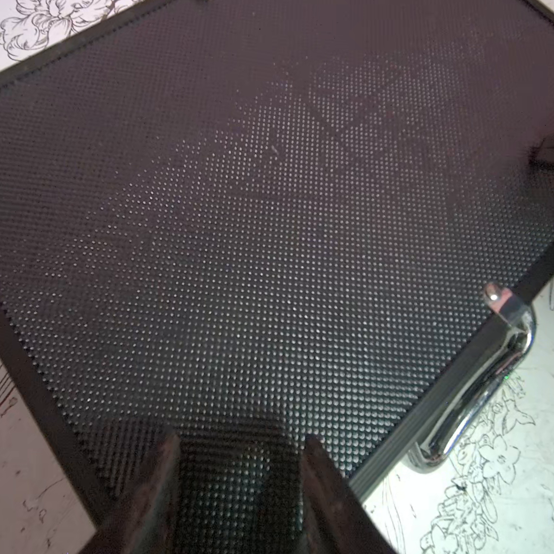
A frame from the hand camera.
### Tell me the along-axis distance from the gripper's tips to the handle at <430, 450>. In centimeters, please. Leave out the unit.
4

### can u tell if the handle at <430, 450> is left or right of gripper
right

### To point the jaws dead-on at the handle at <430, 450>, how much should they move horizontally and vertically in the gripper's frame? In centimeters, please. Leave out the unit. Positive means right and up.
(9, -5)

